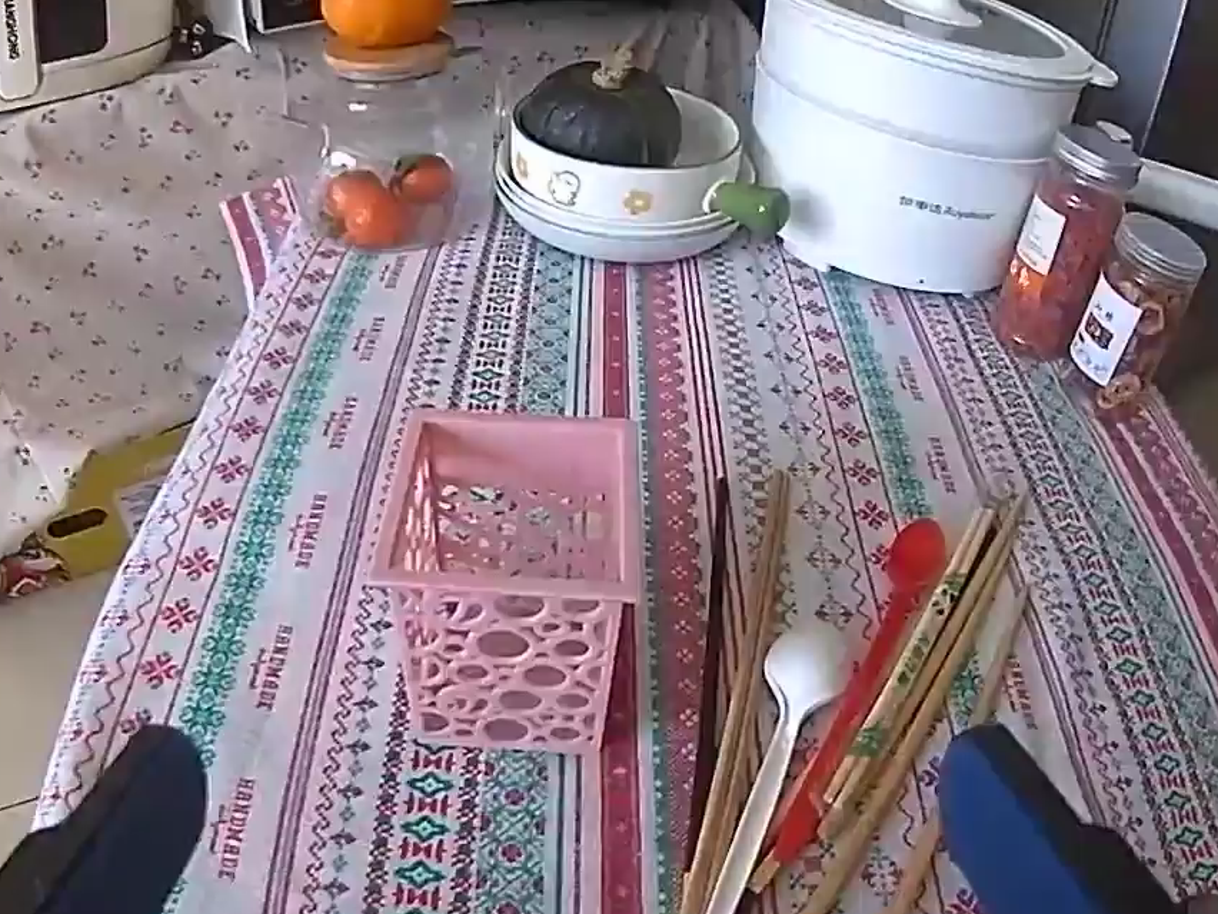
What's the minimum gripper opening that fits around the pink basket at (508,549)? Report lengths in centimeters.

7.4 cm

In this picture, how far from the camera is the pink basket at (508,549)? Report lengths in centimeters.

32.9 cm

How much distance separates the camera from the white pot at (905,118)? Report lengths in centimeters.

44.7 cm

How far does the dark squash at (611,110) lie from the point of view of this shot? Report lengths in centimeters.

49.2 cm

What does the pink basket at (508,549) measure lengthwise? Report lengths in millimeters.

115 mm

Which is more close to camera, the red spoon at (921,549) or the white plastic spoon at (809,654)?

the white plastic spoon

